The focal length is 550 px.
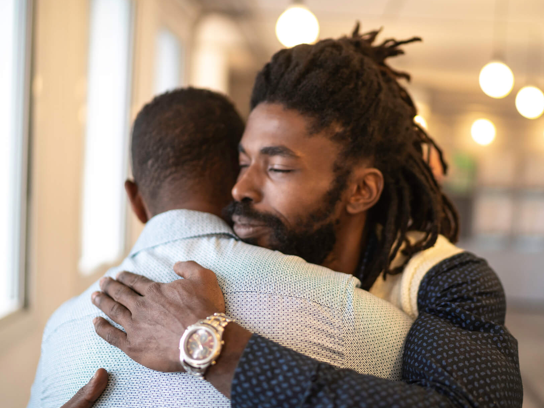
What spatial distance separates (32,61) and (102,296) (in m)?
1.37

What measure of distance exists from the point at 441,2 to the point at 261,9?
1.61 meters

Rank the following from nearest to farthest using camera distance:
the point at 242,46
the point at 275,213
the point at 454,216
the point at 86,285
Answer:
the point at 275,213 < the point at 454,216 < the point at 86,285 < the point at 242,46

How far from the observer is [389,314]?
40.8 inches

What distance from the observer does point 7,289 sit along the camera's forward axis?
210 cm

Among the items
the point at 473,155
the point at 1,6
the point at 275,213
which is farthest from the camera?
the point at 473,155

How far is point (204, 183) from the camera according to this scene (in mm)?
1301

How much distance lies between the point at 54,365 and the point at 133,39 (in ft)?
9.07

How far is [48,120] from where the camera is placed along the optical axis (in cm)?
221

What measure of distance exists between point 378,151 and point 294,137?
0.90 ft

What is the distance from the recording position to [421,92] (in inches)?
322

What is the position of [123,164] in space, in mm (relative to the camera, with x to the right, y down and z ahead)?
(-935, -250, 3510)

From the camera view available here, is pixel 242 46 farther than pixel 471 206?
No

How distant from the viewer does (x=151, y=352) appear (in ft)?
2.96

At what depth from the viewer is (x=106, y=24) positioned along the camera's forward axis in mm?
3337

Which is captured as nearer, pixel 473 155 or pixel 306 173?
pixel 306 173

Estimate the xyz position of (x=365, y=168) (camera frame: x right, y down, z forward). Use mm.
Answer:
(246, -94, 1434)

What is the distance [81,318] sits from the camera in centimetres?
105

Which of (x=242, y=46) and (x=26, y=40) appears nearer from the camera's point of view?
(x=26, y=40)

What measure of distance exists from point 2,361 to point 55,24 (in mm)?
1299

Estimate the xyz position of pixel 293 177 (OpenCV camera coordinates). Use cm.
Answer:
(5, -6, 131)

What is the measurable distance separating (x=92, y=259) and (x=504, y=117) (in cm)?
702

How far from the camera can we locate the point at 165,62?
503cm
